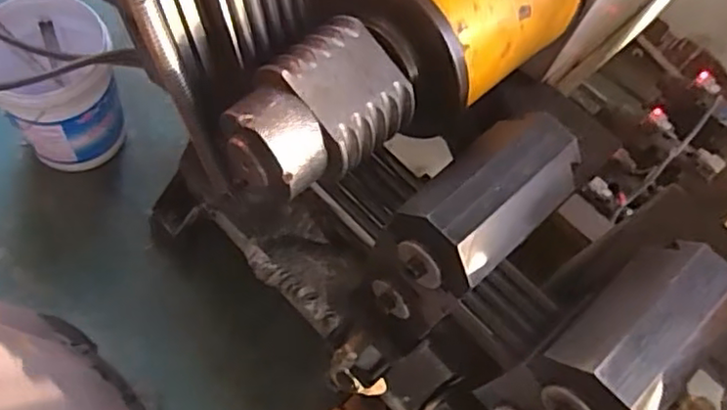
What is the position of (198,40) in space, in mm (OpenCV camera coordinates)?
(-107, -107, 403)

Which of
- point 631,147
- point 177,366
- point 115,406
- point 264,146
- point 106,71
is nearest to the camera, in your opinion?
point 264,146

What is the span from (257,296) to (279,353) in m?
0.150

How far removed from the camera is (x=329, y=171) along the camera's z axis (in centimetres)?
40.1

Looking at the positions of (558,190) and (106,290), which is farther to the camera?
(106,290)

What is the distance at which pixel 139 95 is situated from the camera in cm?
164.8

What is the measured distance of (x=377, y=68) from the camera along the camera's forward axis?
0.400m

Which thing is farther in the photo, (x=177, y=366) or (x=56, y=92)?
(x=177, y=366)

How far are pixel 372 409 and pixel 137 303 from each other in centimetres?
65.5

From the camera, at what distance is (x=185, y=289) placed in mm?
1561

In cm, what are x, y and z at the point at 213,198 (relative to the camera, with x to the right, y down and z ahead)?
(-35.3, -1.6, 145.0)

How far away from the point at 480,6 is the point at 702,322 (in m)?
0.221

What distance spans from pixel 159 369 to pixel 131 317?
0.499 feet

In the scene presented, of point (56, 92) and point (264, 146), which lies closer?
point (264, 146)

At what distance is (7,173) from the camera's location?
5.269ft

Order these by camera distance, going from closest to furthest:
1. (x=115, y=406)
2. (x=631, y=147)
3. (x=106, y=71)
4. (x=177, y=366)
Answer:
(x=115, y=406)
(x=631, y=147)
(x=106, y=71)
(x=177, y=366)

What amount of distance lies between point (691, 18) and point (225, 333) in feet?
4.949

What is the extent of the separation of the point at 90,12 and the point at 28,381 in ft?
4.341

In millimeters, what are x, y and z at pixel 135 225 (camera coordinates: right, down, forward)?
(-596, 53, 1588)

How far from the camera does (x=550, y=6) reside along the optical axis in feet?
1.441

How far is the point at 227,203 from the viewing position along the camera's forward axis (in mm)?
1419

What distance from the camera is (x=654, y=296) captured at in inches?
14.33

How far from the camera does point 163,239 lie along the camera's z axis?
5.148 ft
